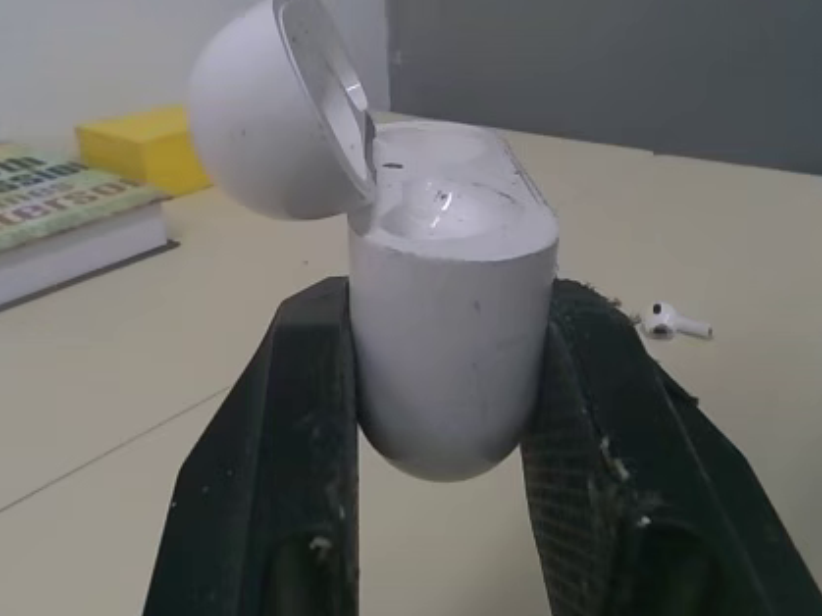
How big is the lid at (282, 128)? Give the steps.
Physical size ≈ 2.0 cm
Endpoints: (235, 17), (321, 217)
Size in pixels = √((321 - 235)² + (217 - 17)²) = 218 px
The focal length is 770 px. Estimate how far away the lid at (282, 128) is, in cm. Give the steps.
Distance = focal length × physical size / size in pixels = 770 × 2.0 / 218 = 7.1 cm
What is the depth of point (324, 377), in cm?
7.0
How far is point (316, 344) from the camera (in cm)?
7.5
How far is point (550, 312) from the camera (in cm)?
7.9
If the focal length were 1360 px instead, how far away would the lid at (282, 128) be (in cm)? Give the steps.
Distance = focal length × physical size / size in pixels = 1360 × 2.0 / 218 = 12.5 cm
